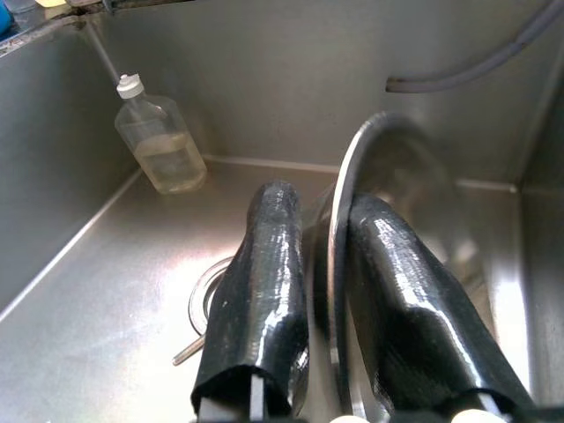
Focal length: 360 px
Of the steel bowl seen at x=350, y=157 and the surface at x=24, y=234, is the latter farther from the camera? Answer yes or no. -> Yes.
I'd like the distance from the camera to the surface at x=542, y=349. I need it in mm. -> Approx. 251 millimetres.
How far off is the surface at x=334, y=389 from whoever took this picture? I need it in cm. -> Approx. 7.7 centimetres.
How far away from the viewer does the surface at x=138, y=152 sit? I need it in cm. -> Approx. 45.4 centimetres.
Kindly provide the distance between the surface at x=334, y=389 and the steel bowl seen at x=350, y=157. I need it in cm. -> Approx. 5.9 centimetres.
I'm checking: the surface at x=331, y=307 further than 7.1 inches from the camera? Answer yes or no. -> No.
